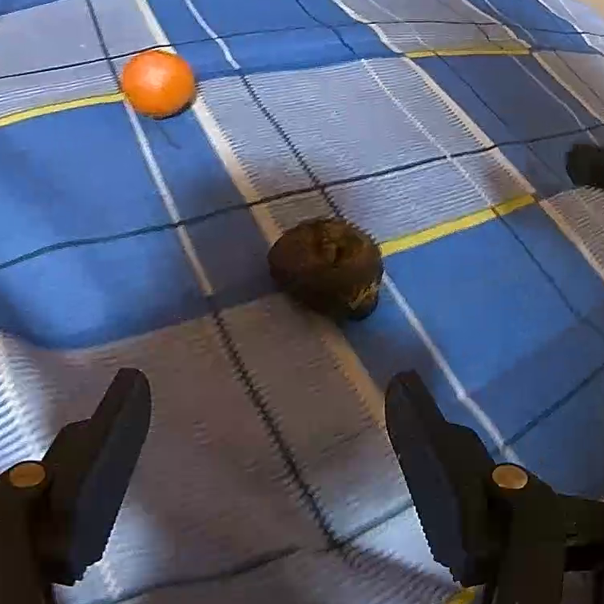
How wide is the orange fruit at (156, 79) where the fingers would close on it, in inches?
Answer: 1.5 inches
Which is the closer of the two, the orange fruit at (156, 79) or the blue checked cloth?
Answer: the blue checked cloth
